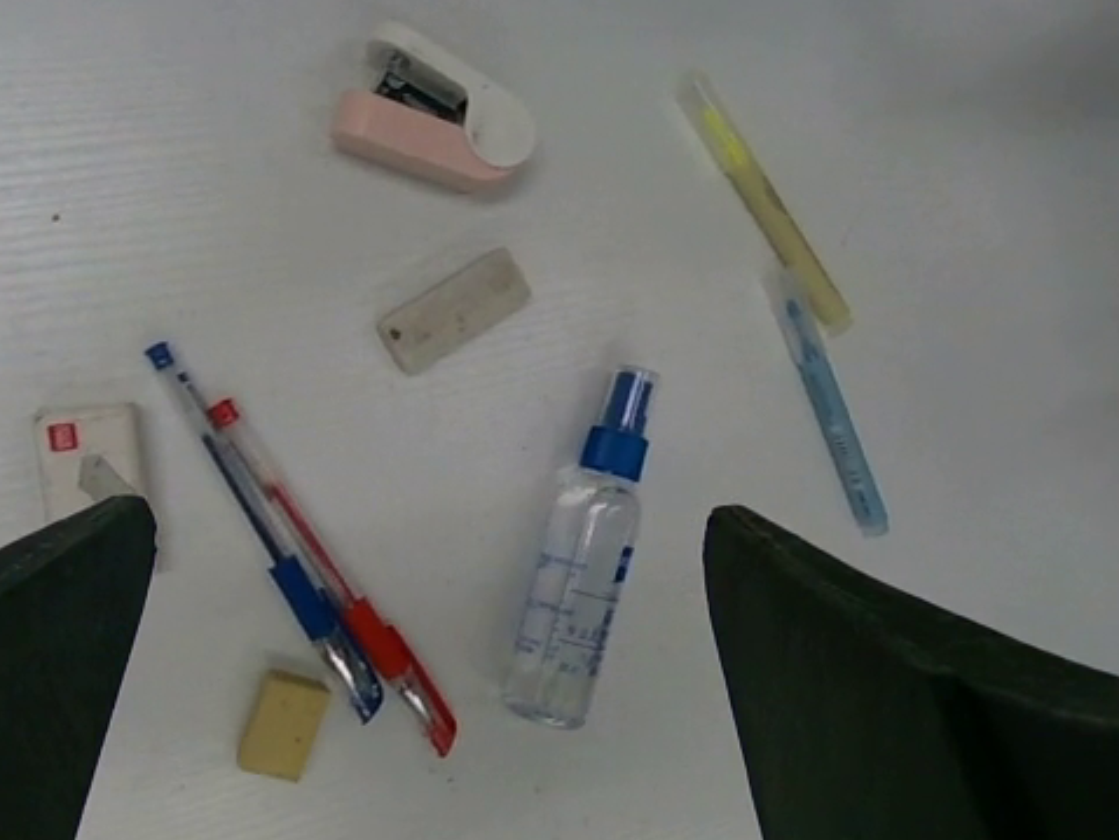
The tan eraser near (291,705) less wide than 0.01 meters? no
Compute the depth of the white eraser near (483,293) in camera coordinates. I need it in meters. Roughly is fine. 0.32
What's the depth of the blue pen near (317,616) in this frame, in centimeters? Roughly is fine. 31
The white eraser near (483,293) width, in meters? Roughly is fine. 0.02
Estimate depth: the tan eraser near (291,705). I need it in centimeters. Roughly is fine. 31
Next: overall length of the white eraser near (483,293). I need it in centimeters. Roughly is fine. 5
